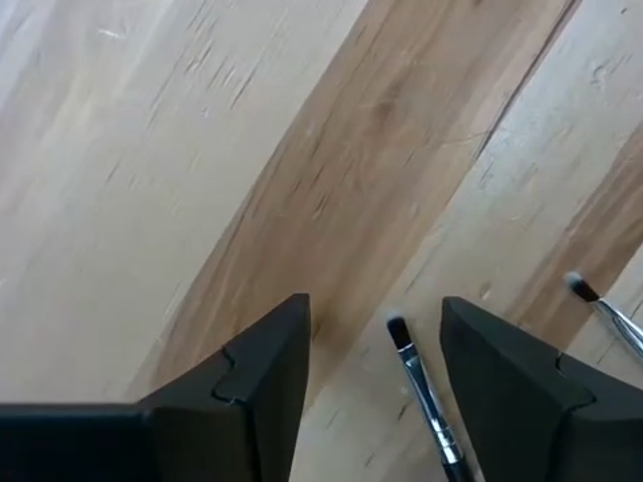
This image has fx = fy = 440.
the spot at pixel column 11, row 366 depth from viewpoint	4.5 inches
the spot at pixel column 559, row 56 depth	3.7 inches
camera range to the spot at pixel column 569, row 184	3.7 inches
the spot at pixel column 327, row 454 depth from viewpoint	4.2 inches
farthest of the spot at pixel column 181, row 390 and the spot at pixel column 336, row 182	the spot at pixel column 336, row 182
